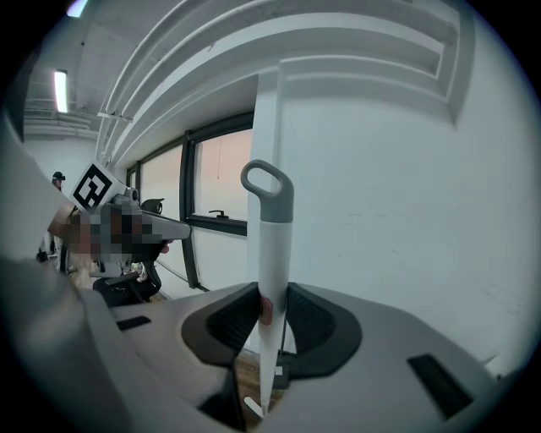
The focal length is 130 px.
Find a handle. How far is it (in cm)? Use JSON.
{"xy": [276, 205], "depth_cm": 8.1}
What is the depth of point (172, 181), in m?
1.253
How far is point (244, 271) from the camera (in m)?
1.040
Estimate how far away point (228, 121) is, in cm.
84.6
